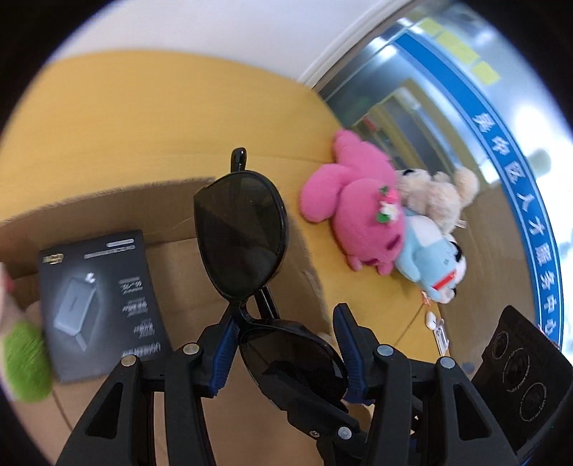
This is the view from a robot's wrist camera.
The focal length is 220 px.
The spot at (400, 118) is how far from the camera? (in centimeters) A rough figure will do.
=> The spot at (400, 118) sits about 52cm away.
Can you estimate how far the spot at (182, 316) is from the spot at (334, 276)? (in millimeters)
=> About 226mm apart.
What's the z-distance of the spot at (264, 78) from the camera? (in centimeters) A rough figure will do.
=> About 48cm from the camera.
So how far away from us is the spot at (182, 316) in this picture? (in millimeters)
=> About 181mm from the camera.
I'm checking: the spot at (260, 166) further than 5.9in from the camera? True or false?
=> True.
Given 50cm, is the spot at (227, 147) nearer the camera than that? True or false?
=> True.
